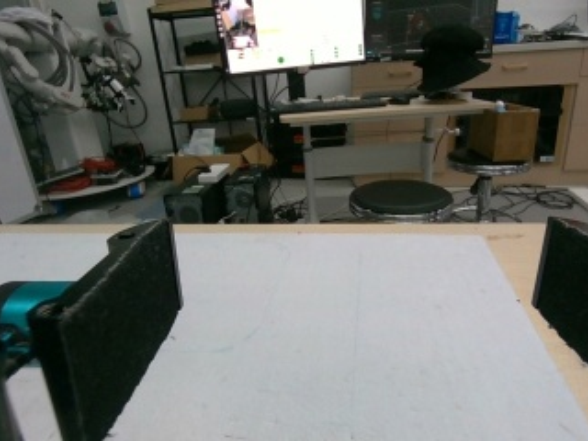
Input: i need the depth for the spot at pixel 500,370
Report lengths in m.
Output: 0.24 metres
Input: Can you measure the spot at pixel 451,94 to the spot at pixel 500,370 in m?
Output: 1.63 metres
Input: How far is the spot at pixel 451,94 from me, looking through this camera in m?
Output: 1.65 metres
Input: what is distance of the spot at pixel 32,269 to the camera
Report lengths in m.
Output: 0.43 metres
Input: i need the depth for the spot at pixel 258,35
Report lengths in m.
Output: 1.67 metres
Input: Which one is closer up, the spot at pixel 463,401 or the spot at pixel 557,203?
Output: The spot at pixel 463,401
